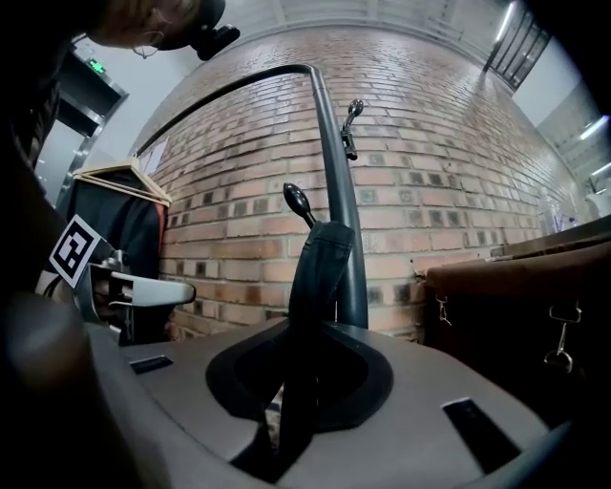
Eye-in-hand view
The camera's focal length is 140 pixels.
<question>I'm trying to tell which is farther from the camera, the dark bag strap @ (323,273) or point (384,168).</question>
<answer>point (384,168)</answer>
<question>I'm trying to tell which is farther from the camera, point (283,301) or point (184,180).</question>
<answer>point (184,180)</answer>
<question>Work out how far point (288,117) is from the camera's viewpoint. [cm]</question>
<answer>45.4</answer>
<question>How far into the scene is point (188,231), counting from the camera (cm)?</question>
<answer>43.7</answer>
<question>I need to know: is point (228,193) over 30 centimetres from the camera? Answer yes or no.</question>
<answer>yes</answer>
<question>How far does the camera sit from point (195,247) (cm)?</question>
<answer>41.9</answer>
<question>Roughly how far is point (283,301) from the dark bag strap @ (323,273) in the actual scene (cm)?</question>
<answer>28.1</answer>
